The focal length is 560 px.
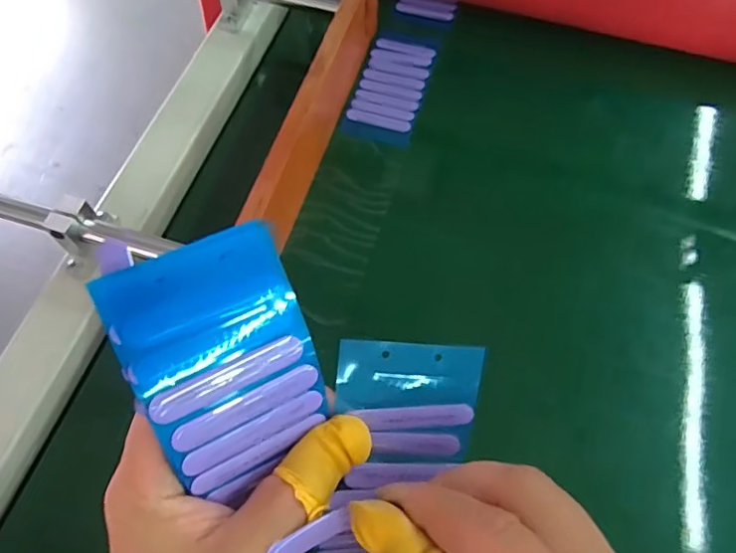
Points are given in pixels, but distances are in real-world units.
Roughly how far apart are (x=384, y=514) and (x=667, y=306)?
510 millimetres

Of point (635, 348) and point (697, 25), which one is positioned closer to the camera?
point (697, 25)

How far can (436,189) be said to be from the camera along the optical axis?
2.388 ft

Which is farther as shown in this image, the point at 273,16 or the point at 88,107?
the point at 88,107

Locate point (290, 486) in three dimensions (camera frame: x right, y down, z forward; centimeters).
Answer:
(-2.6, 7.1, 18.9)

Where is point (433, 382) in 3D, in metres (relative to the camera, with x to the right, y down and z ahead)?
(0.025, 0.040, 0.213)

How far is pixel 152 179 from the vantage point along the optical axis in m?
0.405

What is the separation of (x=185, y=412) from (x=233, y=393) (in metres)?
0.016

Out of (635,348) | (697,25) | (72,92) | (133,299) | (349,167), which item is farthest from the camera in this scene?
(72,92)

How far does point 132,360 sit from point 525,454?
0.572 m

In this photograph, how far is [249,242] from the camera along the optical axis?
0.185 metres

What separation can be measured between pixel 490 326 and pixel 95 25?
128.2 centimetres

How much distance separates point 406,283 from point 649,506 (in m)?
0.370

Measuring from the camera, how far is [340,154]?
1.408 feet

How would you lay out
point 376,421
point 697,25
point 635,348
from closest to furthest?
point 376,421
point 697,25
point 635,348

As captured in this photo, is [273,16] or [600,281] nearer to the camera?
[273,16]

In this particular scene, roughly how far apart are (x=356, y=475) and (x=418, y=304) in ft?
1.780

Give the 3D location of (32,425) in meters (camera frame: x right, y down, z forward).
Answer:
(-0.200, 0.088, 0.332)

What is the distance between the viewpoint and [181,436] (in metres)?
0.176

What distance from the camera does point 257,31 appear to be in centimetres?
47.5

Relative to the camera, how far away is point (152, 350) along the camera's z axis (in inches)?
6.76

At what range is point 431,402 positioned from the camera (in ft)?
0.705

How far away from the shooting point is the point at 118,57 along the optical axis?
1.417 m
